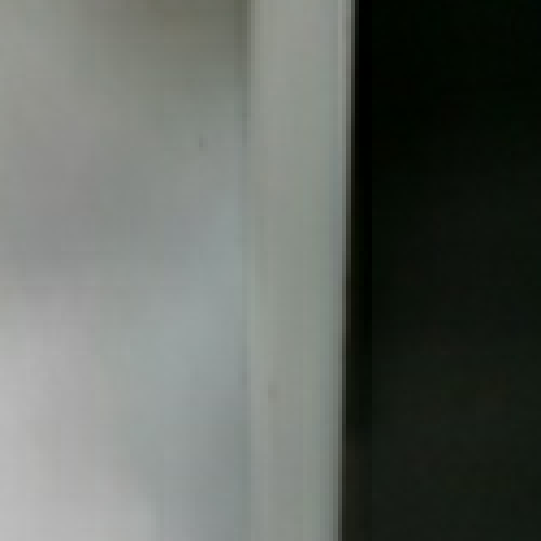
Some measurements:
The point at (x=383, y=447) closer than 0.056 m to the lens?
no
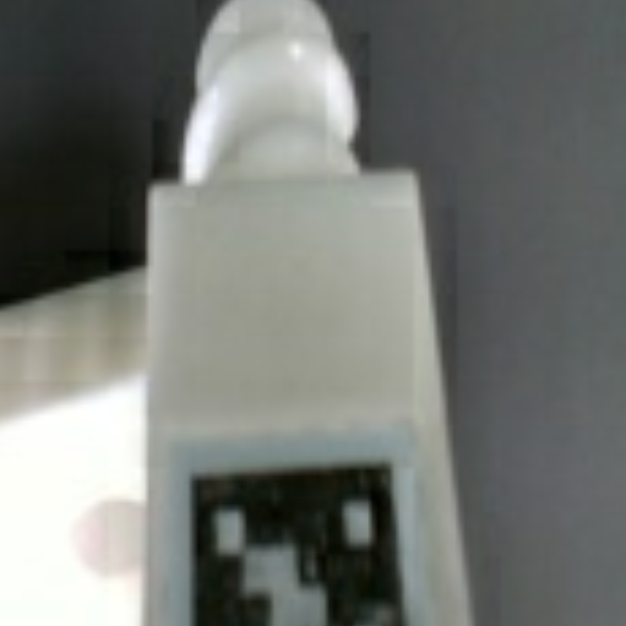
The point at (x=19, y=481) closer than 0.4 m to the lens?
yes
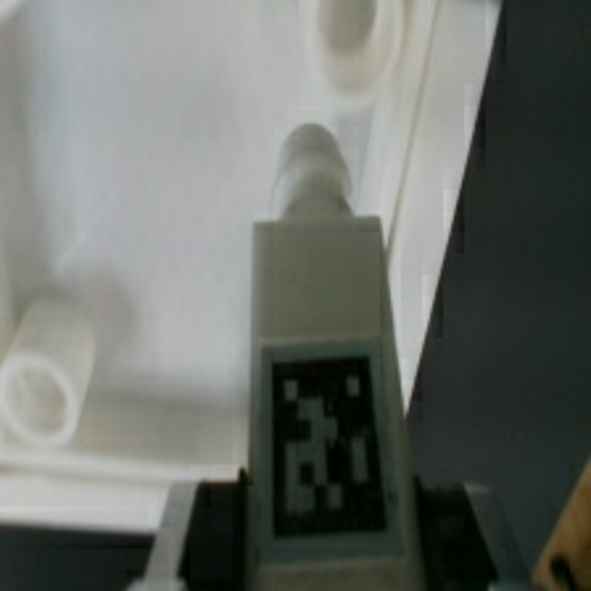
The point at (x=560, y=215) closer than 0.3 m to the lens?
yes
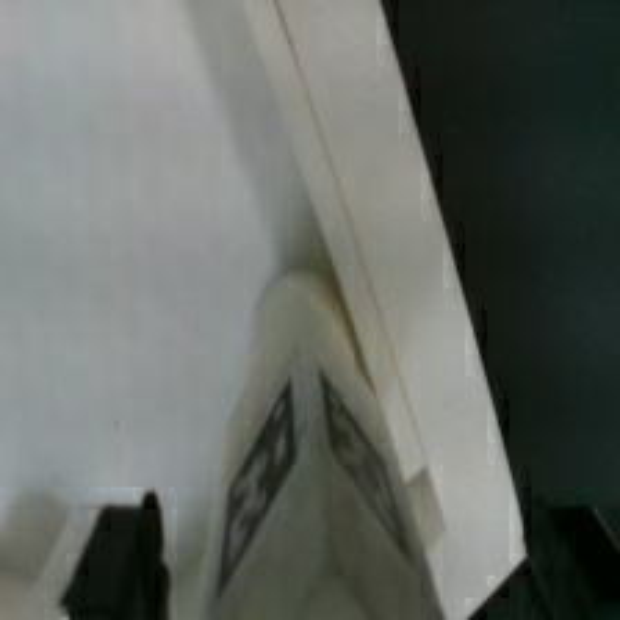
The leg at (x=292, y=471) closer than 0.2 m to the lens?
yes
